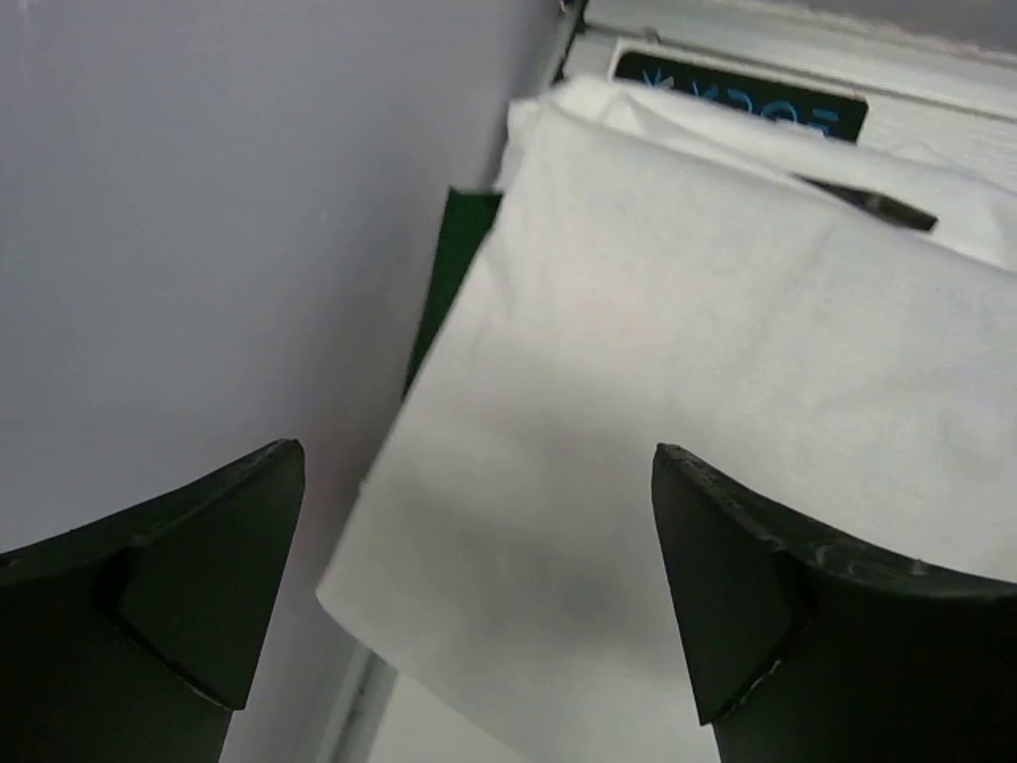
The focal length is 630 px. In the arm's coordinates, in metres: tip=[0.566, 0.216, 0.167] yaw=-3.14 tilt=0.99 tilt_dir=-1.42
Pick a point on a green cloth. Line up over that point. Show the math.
Green cloth: pixel (471, 213)
Where the gripper would land: (533, 452)
Offset right in the picture ≈ -0.035 m
Offset up in the picture ≈ 0.108 m
Picture right, in the arm's axes = (cos(yaw), sin(yaw)) = (cos(-3.14), sin(-3.14)) = (-1.000, -0.002)
Picture up, in the arm's axes = (-sin(yaw), cos(yaw)) = (0.002, -1.000)
Move = offset right × picture right + offset up × picture up = -0.035 × (-1.000, -0.002) + 0.108 × (0.002, -1.000) = (0.035, -0.108) m
New position = tip + move = (0.566, 0.216) + (0.035, -0.108) = (0.601, 0.108) m
Distance to move = √(0.035² + (-0.108)²) = 0.114 m
Lined up before moving (within 0.02 m)? 0.114 ≥ 0.02, so no
